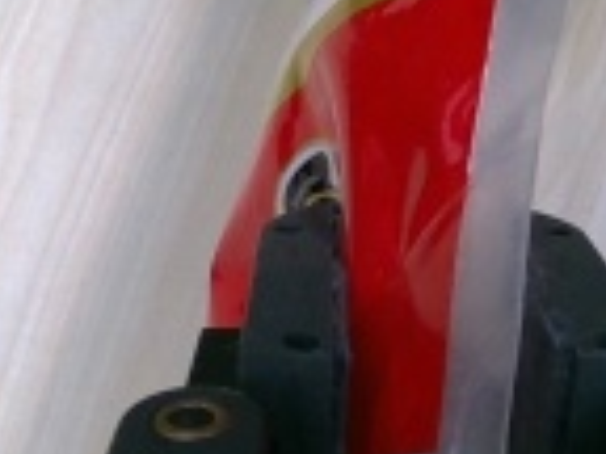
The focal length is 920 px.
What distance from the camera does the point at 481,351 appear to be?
3.61 inches

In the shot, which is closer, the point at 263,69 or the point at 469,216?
the point at 469,216

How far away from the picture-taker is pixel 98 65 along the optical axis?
35.8cm

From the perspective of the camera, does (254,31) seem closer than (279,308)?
No

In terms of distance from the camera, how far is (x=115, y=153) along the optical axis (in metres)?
0.35

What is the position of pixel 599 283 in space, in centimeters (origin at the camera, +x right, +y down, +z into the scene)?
(3.1, 0.6, 9.4)

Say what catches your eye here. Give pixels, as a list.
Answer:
- pouch (414,52)

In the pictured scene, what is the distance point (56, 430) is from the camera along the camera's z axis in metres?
0.32

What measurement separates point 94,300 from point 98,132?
0.211 ft

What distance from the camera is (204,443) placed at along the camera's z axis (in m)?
0.07

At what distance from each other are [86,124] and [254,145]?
6.4 centimetres

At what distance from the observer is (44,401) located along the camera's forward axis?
0.32m

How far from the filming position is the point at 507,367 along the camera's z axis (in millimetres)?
92

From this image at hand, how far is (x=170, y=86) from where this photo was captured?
14.00 inches

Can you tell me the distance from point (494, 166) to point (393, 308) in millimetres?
18

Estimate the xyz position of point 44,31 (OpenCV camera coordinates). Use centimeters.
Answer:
(-9.8, -7.4, 36.2)

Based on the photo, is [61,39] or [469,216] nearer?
[469,216]

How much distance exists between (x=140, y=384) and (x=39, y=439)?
1.54 inches
